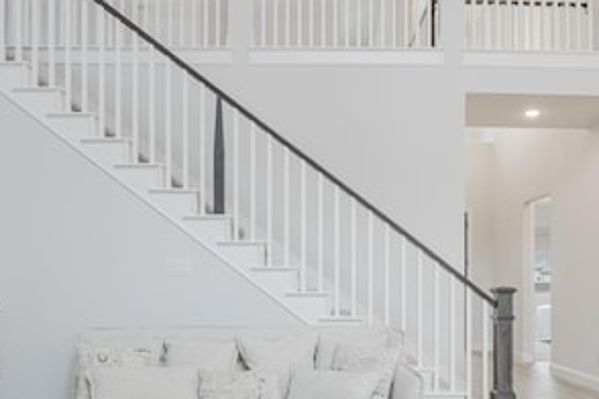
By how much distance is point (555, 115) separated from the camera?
604cm

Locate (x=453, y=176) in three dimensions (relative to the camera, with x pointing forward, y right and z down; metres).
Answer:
(5.26, 1.37, -0.18)

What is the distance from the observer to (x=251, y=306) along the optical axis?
13.3ft

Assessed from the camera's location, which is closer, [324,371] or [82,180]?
[324,371]

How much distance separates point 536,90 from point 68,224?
408 cm

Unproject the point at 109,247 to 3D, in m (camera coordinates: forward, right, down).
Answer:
(4.14, -1.32, 0.35)

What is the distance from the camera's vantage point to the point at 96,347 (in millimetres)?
3632

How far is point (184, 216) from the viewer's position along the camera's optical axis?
4.15 metres

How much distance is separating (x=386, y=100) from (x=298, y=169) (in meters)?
1.00

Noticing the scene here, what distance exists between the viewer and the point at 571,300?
6568 mm

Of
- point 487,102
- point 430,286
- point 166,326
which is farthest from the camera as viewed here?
point 487,102

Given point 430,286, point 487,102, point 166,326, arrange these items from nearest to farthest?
point 166,326
point 430,286
point 487,102

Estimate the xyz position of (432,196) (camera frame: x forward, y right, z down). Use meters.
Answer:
(5.27, 1.19, 0.00)

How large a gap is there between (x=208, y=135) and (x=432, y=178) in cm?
199

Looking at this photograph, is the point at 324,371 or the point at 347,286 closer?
the point at 324,371

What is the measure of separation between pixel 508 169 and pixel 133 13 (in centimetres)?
588

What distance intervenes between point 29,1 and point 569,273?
6.10 meters

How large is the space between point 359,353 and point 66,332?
6.80 feet

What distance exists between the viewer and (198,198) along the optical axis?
4367mm

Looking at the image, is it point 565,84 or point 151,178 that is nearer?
point 151,178

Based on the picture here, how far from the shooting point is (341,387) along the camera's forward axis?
3.18 metres

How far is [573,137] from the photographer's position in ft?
22.2

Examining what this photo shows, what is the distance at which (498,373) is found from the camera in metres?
3.96
